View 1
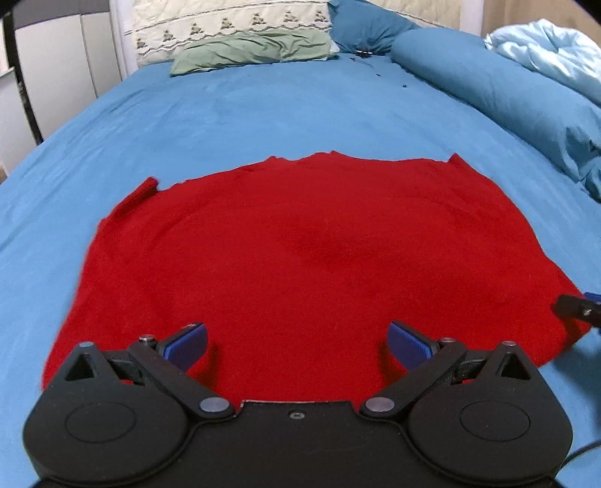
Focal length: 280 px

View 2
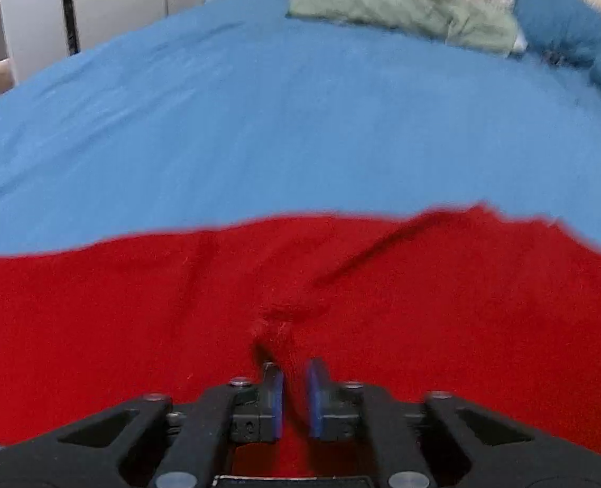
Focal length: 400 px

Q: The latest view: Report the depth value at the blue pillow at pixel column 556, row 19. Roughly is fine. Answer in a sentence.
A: The blue pillow at pixel column 556, row 19 appears at a camera distance of 36 inches.
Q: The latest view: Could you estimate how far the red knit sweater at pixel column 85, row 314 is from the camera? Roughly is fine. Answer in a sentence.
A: From the lens, the red knit sweater at pixel column 85, row 314 is about 7 inches away.
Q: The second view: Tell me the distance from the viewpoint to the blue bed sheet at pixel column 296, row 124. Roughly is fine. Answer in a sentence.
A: The distance between the lens and the blue bed sheet at pixel column 296, row 124 is 15 inches.
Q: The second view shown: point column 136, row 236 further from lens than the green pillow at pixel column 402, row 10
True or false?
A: false
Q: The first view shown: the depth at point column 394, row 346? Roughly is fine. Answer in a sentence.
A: Seen from the camera, point column 394, row 346 lies at a depth of 5 inches.
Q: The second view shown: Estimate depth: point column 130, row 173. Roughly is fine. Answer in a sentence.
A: The camera sees point column 130, row 173 at a depth of 12 inches.
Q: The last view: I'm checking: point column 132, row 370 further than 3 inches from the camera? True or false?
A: true
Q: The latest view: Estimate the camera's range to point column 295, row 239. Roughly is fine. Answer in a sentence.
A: From where the picture was taken, point column 295, row 239 is about 10 inches away.
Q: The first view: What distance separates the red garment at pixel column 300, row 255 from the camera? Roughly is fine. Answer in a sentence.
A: The scene depth at the red garment at pixel column 300, row 255 is 8 inches.
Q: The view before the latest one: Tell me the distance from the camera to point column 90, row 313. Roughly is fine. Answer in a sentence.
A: The range from the camera to point column 90, row 313 is 7 inches.
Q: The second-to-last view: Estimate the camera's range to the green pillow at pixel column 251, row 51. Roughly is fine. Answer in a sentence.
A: The green pillow at pixel column 251, row 51 lies at roughly 32 inches from the camera.
